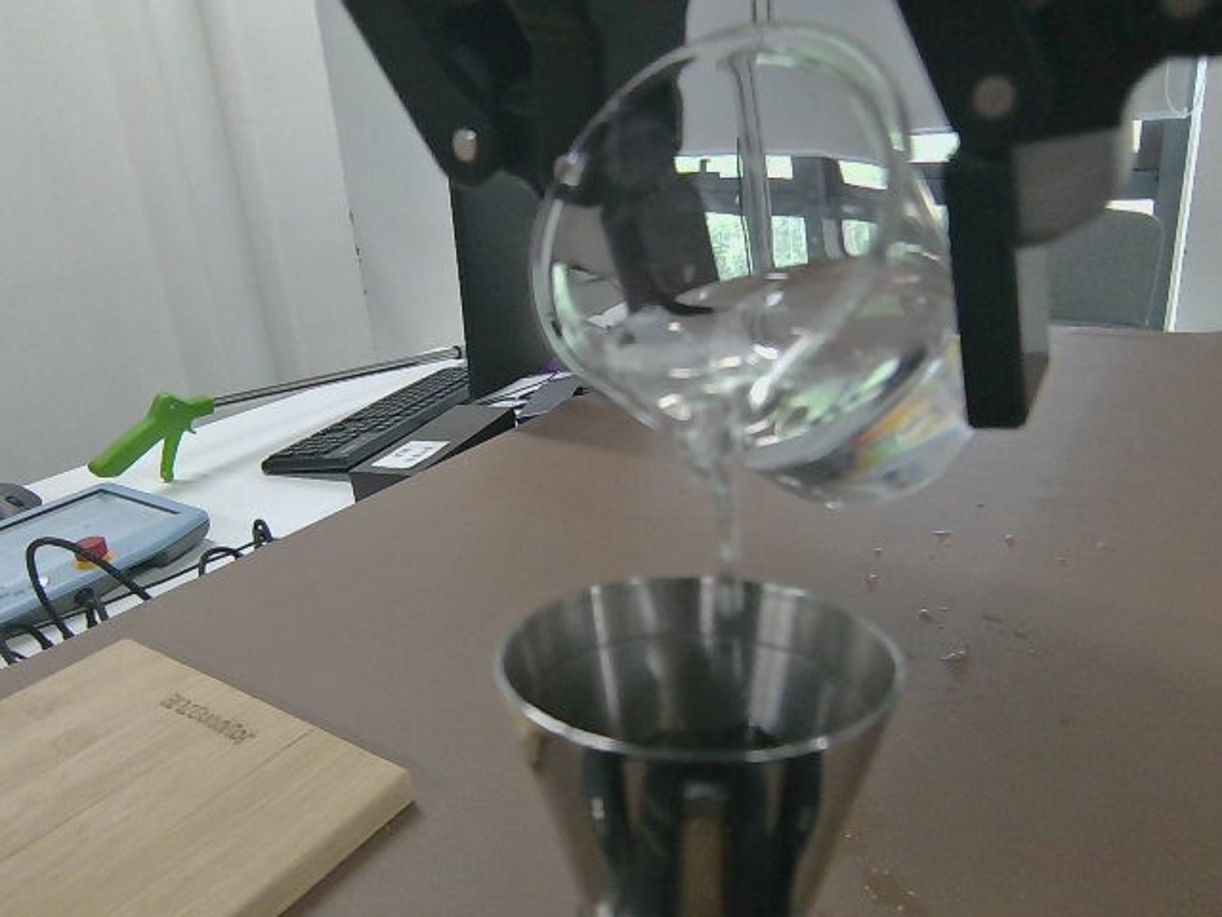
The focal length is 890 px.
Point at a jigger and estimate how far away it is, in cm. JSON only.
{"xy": [701, 717], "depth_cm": 12.4}
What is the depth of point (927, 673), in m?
0.46
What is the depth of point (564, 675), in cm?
11.8
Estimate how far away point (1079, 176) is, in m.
0.10
